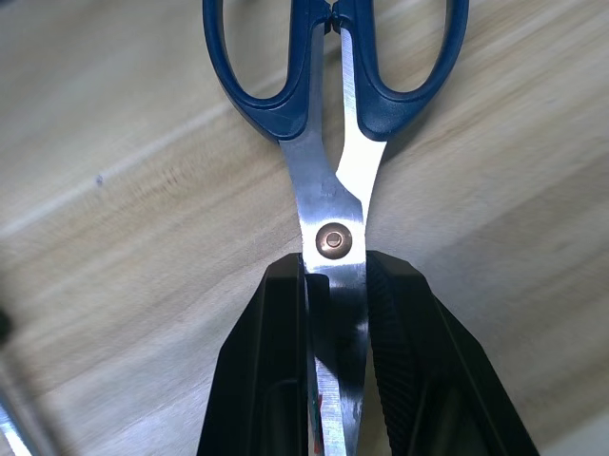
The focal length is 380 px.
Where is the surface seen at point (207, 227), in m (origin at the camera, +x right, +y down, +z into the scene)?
(-0.032, -0.001, 0.125)

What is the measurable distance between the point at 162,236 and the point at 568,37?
0.151 meters

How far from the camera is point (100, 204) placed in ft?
0.426

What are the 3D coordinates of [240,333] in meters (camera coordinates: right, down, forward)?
(-0.012, 0.020, 0.070)

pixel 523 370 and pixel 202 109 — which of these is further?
pixel 202 109

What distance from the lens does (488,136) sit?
0.119 metres

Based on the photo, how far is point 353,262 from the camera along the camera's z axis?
0.096 metres

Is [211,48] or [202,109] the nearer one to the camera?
[211,48]

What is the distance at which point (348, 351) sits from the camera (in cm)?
9.4

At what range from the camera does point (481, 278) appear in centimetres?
11.1

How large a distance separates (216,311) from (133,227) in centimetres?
4.2

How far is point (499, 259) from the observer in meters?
0.112

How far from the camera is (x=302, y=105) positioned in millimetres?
103

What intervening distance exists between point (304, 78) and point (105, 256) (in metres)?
0.088

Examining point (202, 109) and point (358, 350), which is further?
point (202, 109)

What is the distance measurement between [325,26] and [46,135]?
109 millimetres

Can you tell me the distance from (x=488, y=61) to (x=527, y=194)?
0.155 feet

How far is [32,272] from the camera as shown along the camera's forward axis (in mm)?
127

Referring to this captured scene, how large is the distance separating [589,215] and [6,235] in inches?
7.57

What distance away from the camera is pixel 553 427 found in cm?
10.2

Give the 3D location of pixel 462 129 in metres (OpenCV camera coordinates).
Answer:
(0.051, -0.033, 0.120)
